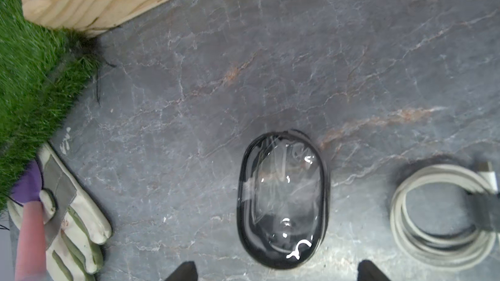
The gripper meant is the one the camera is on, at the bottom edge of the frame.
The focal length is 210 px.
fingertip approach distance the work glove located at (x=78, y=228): 5.6 inches.
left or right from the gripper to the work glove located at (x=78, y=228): Left.
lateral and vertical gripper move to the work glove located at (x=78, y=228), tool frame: Left: 10.1 inches / down: 4.5 inches.
